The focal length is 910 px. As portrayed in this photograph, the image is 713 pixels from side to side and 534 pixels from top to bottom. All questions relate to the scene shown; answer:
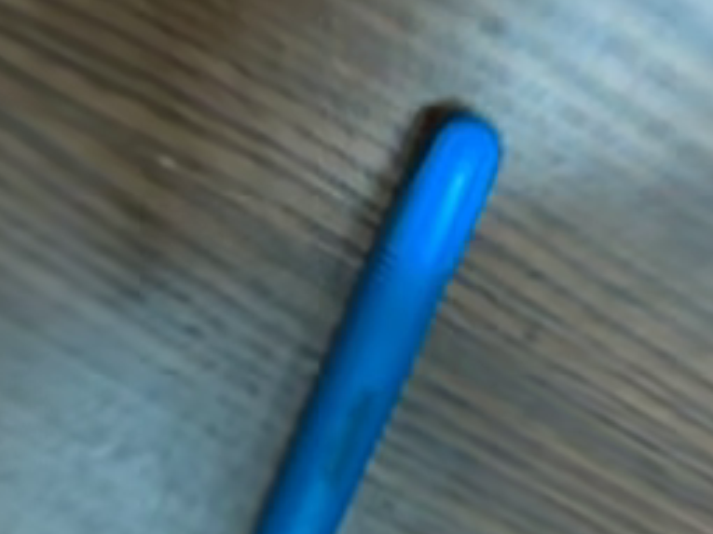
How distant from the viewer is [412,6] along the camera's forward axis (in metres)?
0.122

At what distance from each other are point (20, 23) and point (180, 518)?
3.10 inches

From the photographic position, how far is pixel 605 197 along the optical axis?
0.130 m

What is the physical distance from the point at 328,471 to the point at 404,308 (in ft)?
0.084

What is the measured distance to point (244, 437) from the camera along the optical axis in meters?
0.141

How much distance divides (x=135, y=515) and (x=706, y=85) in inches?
4.22

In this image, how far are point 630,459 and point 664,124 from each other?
5.2 cm

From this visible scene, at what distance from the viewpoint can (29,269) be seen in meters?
0.133

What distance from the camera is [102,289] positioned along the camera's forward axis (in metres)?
0.134

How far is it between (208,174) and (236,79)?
0.014m

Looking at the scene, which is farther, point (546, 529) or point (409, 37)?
point (546, 529)

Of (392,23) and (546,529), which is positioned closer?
(392,23)

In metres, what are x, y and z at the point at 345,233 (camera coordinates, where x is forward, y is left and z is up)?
(0.131, 0.002, 0.005)

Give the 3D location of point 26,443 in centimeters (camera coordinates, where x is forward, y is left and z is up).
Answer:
(14.1, 5.3, -2.8)

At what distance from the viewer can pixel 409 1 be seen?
0.122 metres

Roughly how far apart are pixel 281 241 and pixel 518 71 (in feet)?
0.131

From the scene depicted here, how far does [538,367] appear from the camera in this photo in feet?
0.452

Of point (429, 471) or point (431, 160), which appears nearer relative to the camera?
point (431, 160)

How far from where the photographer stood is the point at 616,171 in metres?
0.129

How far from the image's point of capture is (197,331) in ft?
0.446

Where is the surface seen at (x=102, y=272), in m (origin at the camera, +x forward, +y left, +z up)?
(0.133, 0.038, -0.001)
